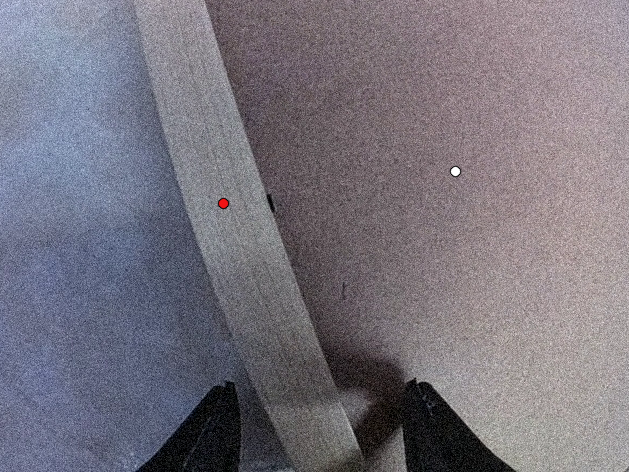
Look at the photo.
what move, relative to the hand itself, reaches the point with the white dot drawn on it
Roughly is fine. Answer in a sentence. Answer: The arm brings its fingertips to the point with the white dot drawn on it by translating the gripper 41 mm right, 51 mm up and 40 mm forward.
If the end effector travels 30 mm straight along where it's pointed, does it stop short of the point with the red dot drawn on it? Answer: No
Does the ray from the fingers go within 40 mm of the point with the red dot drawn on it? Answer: No
